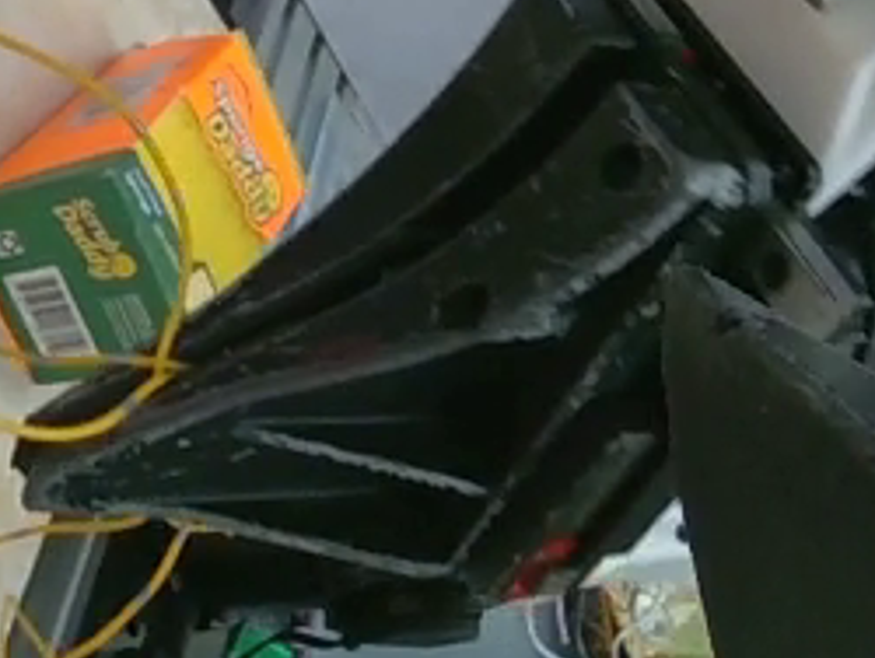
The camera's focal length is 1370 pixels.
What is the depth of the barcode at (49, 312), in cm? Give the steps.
Real size ≈ 3.2 cm
Edge pixels: (29, 272), (71, 356)
Size in pixels = sqrt((71 - 29)^2 + (356 - 272)^2) = 94 px
Distance from the camera = focal length * real size / size in pixels = 1370 * 3.2 / 94 = 46.6 cm
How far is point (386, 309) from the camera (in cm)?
21.7
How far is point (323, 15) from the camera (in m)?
0.74
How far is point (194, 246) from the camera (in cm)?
45.7
